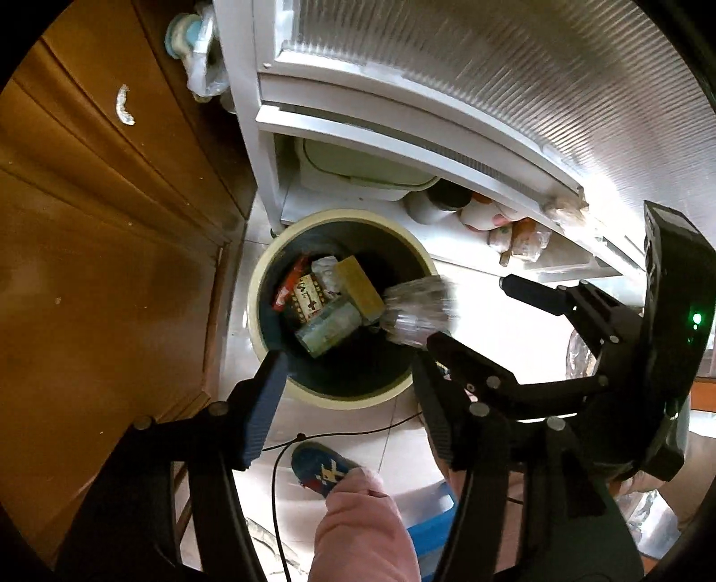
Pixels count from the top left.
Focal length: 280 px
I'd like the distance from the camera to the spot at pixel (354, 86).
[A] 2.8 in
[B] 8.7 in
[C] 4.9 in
C
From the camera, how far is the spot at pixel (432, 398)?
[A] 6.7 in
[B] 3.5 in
B
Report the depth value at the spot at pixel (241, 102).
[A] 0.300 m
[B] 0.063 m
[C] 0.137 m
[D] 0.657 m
C
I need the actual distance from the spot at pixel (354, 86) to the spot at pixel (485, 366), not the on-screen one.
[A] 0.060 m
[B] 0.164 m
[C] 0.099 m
B
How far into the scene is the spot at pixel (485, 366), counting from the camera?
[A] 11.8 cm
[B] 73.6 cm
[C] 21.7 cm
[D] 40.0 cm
A
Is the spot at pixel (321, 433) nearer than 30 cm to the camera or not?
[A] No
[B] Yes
A
